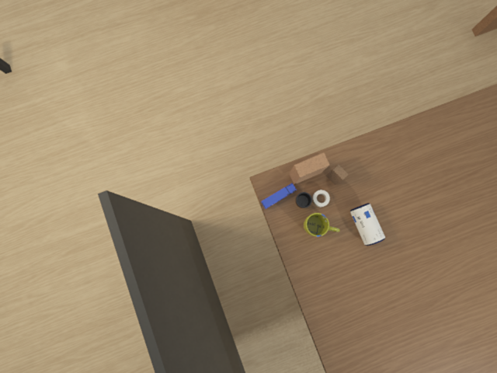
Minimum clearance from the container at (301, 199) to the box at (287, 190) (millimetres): 15
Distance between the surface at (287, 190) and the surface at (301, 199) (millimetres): 61
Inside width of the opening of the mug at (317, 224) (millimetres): 66
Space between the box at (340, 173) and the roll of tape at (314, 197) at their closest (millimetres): 41
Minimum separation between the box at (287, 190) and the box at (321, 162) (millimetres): 8
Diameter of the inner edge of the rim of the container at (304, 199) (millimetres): 44
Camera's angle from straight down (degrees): 9
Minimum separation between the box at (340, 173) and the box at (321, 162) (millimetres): 18
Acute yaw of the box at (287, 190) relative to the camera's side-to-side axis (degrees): 31
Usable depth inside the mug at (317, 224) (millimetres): 71
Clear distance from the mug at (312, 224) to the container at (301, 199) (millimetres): 26
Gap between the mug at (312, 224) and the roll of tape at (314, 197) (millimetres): 31
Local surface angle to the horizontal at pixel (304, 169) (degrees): 0
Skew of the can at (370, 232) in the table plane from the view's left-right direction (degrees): 68
